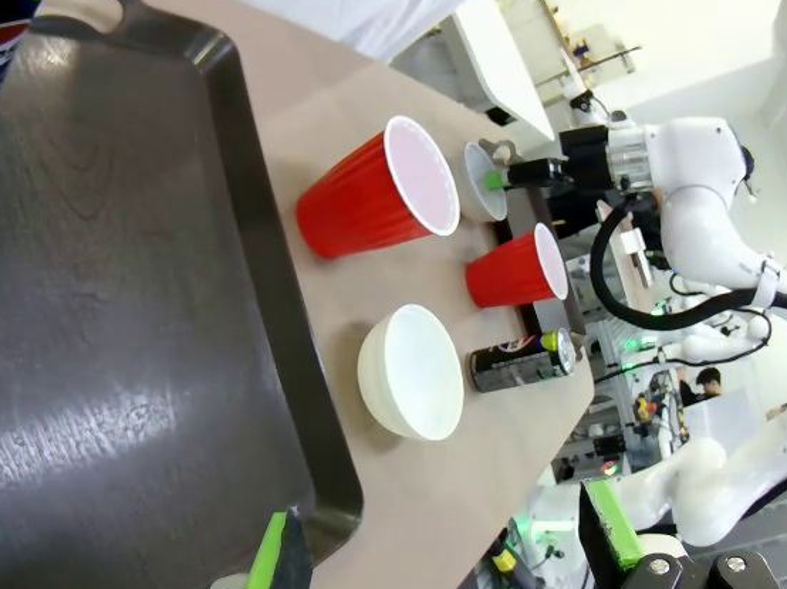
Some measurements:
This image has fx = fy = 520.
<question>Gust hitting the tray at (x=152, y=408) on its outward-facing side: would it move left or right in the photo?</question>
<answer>right</answer>
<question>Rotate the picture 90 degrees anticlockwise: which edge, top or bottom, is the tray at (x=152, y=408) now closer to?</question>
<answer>bottom</answer>
